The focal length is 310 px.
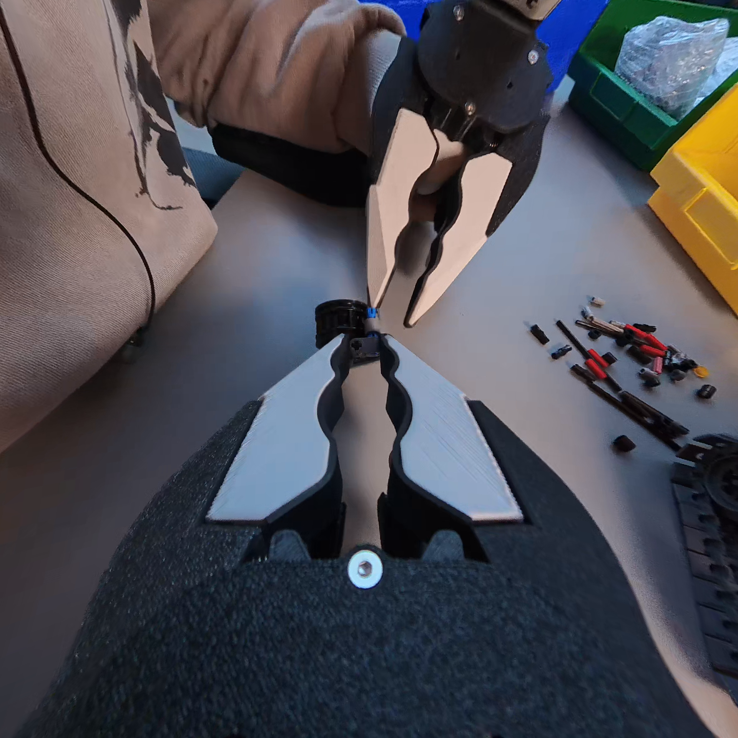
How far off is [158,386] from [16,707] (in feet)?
0.432

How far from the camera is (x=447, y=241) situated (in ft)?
0.553

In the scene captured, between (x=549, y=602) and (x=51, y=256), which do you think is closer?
(x=549, y=602)

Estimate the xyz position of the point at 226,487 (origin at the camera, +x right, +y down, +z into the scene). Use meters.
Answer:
(-0.032, 0.026, 0.069)

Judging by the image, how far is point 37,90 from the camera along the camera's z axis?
117 millimetres

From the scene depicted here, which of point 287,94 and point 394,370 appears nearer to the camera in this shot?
point 394,370

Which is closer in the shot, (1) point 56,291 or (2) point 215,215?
(1) point 56,291

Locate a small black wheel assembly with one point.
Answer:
(339, 325)

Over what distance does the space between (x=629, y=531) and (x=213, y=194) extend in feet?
1.355

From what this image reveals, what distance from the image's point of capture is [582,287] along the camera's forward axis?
0.265 metres

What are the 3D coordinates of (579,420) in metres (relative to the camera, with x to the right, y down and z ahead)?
(0.136, 0.034, 0.201)

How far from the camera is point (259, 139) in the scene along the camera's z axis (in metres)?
0.260

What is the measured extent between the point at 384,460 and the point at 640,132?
1.600 feet

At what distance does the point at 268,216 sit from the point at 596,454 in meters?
0.296

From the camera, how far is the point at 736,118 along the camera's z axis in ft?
0.926

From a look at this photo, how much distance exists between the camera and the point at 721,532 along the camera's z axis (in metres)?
0.169

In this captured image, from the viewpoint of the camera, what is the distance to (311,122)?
236 millimetres

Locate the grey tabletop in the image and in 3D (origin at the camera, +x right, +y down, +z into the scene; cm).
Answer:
[519,279], at (12.6, -7.5, 26.0)

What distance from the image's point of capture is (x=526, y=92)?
163 mm
